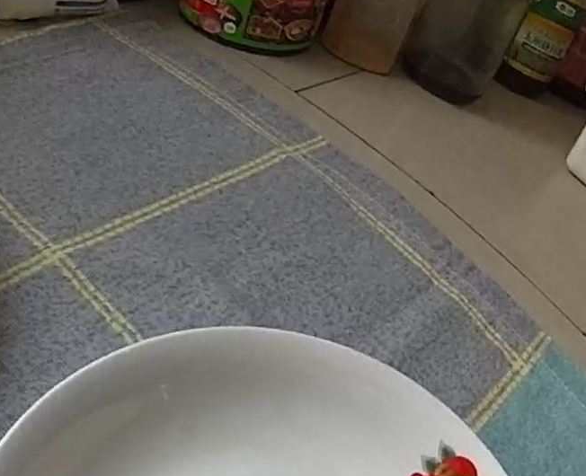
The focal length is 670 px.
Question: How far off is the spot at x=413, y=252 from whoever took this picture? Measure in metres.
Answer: 0.320 metres.

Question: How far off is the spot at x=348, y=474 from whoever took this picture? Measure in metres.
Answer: 0.211 metres.

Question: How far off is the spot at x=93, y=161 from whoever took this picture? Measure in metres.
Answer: 0.294 metres.

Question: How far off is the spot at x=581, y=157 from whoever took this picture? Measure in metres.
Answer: 0.457 metres.

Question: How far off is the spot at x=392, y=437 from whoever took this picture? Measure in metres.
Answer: 0.214 metres.

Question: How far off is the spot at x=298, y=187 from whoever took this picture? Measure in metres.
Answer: 0.326 metres.

